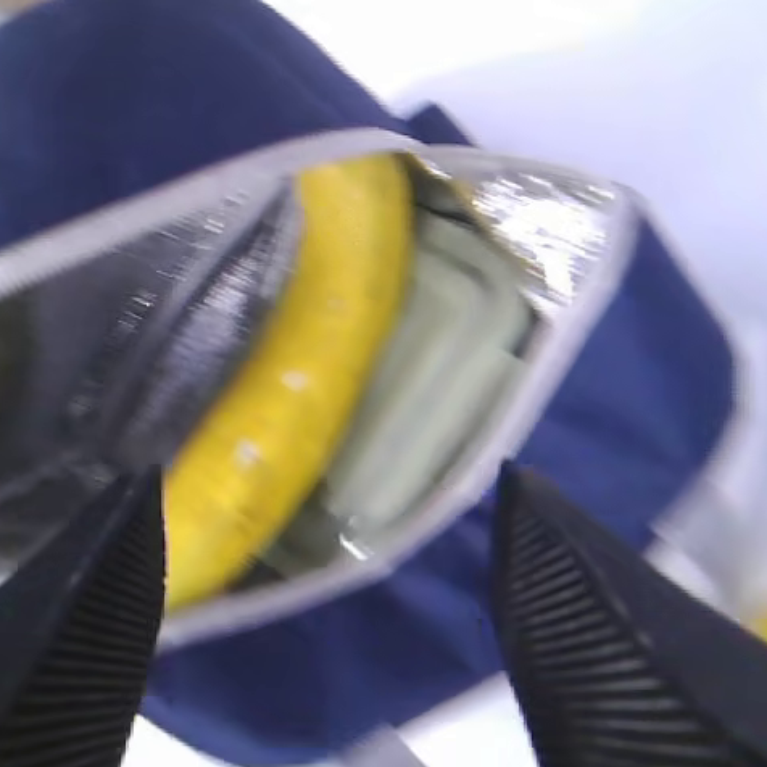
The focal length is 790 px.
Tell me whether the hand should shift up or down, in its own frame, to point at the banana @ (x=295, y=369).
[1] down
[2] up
[1]
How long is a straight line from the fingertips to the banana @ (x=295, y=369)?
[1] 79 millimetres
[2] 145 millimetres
[2]
